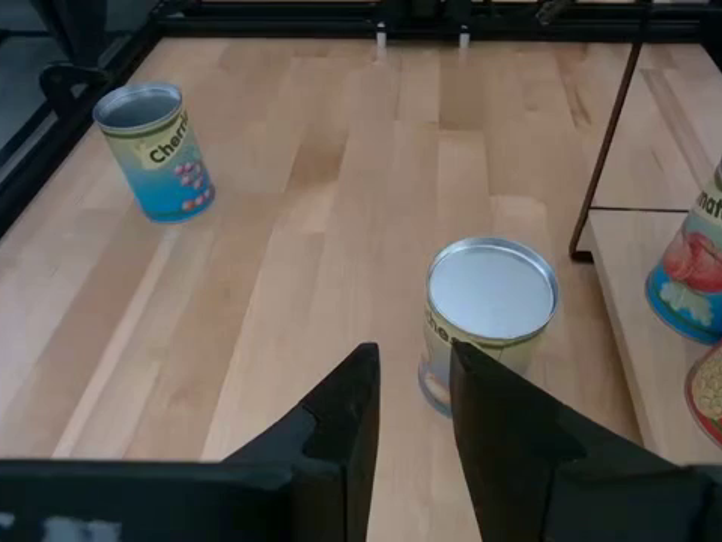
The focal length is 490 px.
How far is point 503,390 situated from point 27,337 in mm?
386

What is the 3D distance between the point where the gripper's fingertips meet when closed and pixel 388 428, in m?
0.208

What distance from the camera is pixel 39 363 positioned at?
0.342 metres

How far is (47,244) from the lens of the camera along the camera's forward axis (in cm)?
41.9

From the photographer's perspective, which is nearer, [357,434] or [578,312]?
[357,434]

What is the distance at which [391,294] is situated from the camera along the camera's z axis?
0.369 metres

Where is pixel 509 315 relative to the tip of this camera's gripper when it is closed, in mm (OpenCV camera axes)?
(62, 2, 131)

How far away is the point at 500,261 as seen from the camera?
0.859 ft

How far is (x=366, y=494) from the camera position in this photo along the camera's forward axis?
0.255 ft

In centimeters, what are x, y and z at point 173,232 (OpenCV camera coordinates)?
(-16.2, -3.3, 42.3)

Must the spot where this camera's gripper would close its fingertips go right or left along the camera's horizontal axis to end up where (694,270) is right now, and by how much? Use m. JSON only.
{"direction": "right", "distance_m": 0.169}

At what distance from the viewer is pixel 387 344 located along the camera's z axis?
34.1 cm

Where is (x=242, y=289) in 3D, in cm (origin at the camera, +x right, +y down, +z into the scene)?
(-9.1, 1.5, 37.9)

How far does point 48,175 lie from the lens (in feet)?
1.579

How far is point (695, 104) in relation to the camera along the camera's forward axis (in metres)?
0.522

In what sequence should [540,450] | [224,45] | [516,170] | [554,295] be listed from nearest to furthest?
[540,450], [554,295], [516,170], [224,45]

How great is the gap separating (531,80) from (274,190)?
33.4 centimetres

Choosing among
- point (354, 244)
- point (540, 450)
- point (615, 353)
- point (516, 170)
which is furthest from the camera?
point (516, 170)

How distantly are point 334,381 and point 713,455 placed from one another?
253 mm

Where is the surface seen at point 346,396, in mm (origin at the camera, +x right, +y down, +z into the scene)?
(-2, 20, 77)

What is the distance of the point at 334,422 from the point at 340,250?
1.100ft

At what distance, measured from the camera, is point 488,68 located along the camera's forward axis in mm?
586

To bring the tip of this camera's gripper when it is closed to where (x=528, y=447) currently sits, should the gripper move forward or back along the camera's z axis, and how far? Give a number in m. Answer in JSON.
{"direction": "back", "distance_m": 0.046}

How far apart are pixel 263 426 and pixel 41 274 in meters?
0.238

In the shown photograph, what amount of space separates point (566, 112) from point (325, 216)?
11.59 inches

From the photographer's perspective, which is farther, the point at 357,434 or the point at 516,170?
the point at 516,170

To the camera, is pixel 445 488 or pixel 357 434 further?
pixel 445 488
